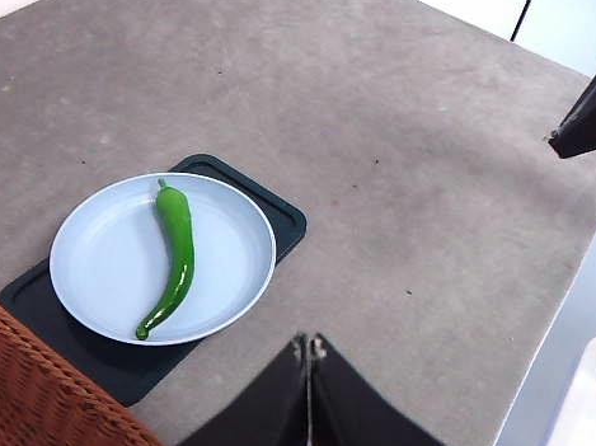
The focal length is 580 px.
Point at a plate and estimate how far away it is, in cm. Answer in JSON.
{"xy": [109, 264], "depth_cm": 54.6}
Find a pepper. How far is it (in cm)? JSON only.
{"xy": [170, 201], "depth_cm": 57.8}
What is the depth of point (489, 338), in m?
0.548
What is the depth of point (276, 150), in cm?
67.8
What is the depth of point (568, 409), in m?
0.522
